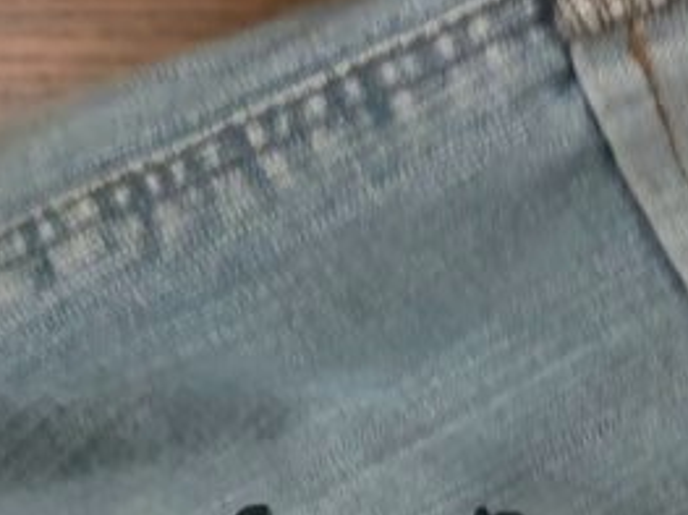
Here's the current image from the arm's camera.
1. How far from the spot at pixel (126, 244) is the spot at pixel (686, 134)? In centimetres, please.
9.8 cm.
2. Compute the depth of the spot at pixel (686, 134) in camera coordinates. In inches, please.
5.4 in.
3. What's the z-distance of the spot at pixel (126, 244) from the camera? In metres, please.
0.152 m.
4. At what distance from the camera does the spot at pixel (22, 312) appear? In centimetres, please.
15.5 cm.
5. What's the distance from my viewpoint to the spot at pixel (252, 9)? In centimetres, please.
15.0 cm.
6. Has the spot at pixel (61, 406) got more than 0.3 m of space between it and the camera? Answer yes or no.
No.
